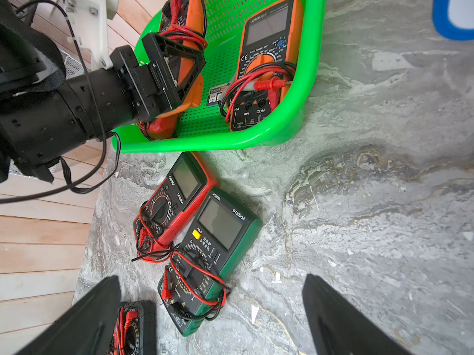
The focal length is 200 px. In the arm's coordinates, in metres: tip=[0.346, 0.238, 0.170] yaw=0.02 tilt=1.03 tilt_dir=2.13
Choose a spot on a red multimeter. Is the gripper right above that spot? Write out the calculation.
Red multimeter: pixel (166, 212)
Spot straight below the gripper: (313, 271)
Offset right in the picture ≈ -0.211 m
Offset up in the picture ≈ 0.077 m
Picture right, in the arm's axes = (cos(yaw), sin(yaw)) = (cos(0.02), sin(0.02)) = (1.000, 0.020)
Picture up, in the arm's axes = (-sin(yaw), cos(yaw)) = (-0.020, 1.000)
Move = offset right × picture right + offset up × picture up = -0.211 × (1.000, 0.020) + 0.077 × (-0.020, 1.000) = (-0.213, 0.073) m
New position = tip + move = (0.346, 0.238) + (-0.213, 0.073) = (0.133, 0.311) m
Length of the move = √((-0.213)² + 0.073²) = 0.225 m
Lined up (within 0.02 m)? 0.225 ≥ 0.02, so no
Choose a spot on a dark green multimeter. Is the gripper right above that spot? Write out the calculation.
Dark green multimeter: pixel (225, 227)
Spot straight below the gripper: (313, 271)
Offset right in the picture ≈ -0.091 m
Offset up in the picture ≈ 0.047 m
Picture right, in the arm's axes = (cos(yaw), sin(yaw)) = (cos(0.02), sin(0.02)) = (1.000, 0.020)
Picture up, in the arm's axes = (-sin(yaw), cos(yaw)) = (-0.020, 1.000)
Move = offset right × picture right + offset up × picture up = -0.091 × (1.000, 0.020) + 0.047 × (-0.020, 1.000) = (-0.092, 0.045) m
New position = tip + move = (0.346, 0.238) + (-0.092, 0.045) = (0.254, 0.283) m
Length of the move = √((-0.092)² + 0.045²) = 0.102 m
Lined up (within 0.02 m)? 0.102 ≥ 0.02, so no
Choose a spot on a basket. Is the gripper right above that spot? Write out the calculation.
Basket: pixel (275, 133)
Spot straight below the gripper: (313, 271)
Offset right in the picture ≈ 0.011 m, ignoring height (the point only appears left of the landing spot because of the viewpoint)
Offset up in the picture ≈ 0.107 m
Picture right, in the arm's axes = (cos(yaw), sin(yaw)) = (cos(0.02), sin(0.02)) = (1.000, 0.020)
Picture up, in the arm's axes = (-sin(yaw), cos(yaw)) = (-0.020, 1.000)
Move = offset right × picture right + offset up × picture up = 0.011 × (1.000, 0.020) + 0.107 × (-0.020, 1.000) = (0.009, 0.107) m
New position = tip + move = (0.346, 0.238) + (0.009, 0.107) = (0.355, 0.345) m
Length of the move = √(0.009² + 0.107²) = 0.107 m
Lined up (within 0.02 m)? 0.107 ≥ 0.02, so no
